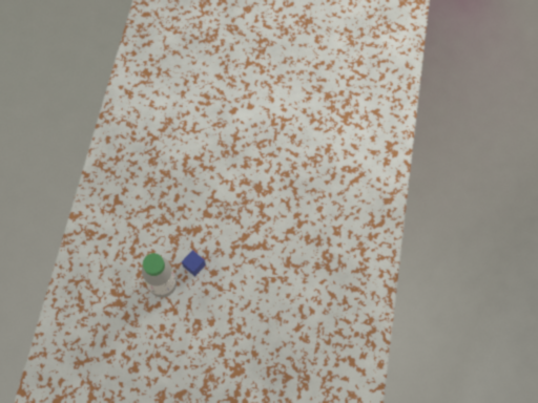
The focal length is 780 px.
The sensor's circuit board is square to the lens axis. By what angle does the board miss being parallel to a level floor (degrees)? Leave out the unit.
23

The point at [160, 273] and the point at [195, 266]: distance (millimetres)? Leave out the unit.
84

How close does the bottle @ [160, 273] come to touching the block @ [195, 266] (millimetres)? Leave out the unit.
19

